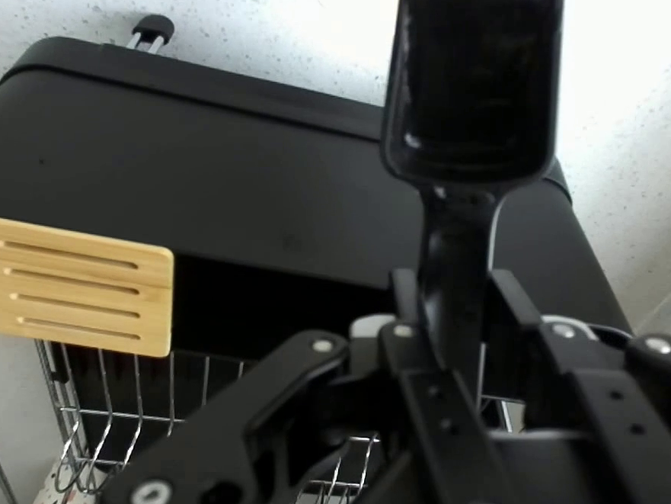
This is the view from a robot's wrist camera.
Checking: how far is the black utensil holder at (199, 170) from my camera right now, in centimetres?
23.1
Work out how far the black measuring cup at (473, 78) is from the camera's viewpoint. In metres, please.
0.137
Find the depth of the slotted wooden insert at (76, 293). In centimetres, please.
20.7
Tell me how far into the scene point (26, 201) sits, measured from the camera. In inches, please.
7.7
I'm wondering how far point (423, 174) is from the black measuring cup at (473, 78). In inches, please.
1.0
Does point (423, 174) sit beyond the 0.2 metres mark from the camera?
no
